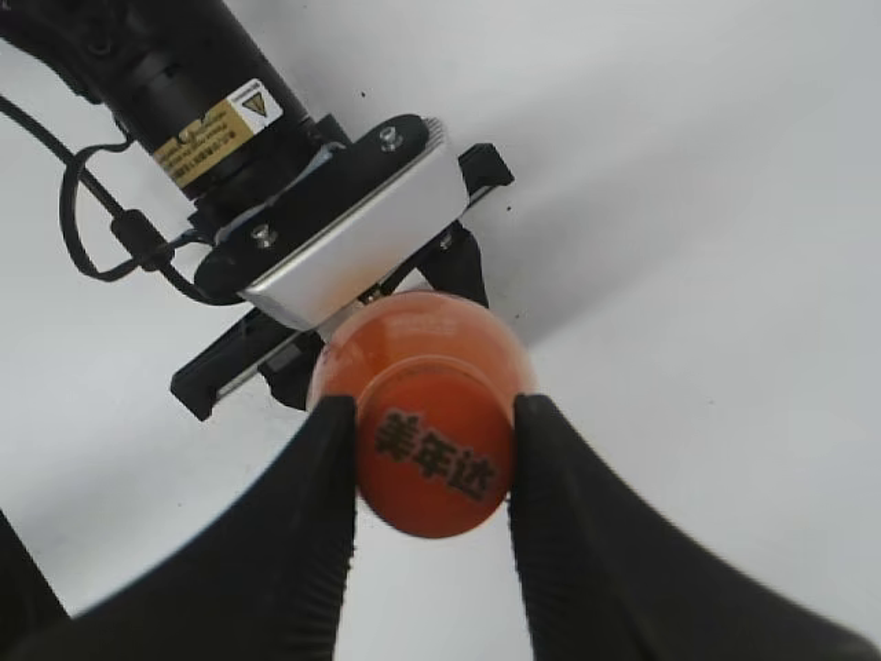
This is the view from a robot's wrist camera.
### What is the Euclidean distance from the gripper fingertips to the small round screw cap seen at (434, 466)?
9 millimetres

